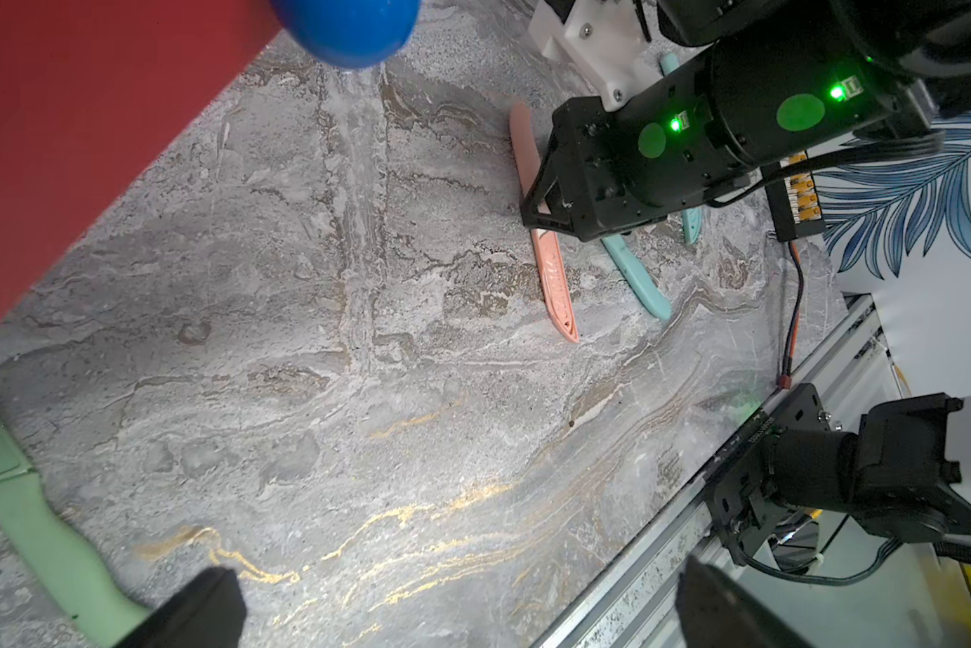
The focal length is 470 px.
### Still short of the green knife at column 19, row 490 after the jaws advance 47 mm straight ahead? Answer yes or no.
yes

### Which direction, left or right, aligns the end effector with the green knife at column 19, row 490?
left

